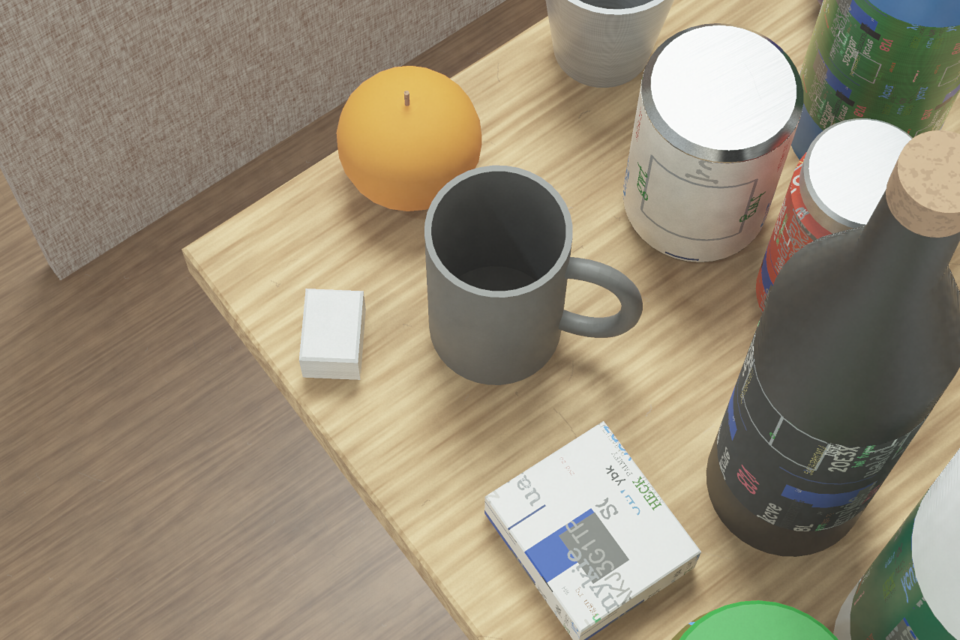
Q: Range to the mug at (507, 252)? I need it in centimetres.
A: That's 85.0 centimetres.
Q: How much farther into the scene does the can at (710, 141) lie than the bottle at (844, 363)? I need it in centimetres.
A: My estimate is 14.6 centimetres.
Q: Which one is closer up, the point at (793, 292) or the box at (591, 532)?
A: The point at (793, 292) is nearer.
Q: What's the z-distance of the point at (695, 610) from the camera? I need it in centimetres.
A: Close to 79.8 centimetres.
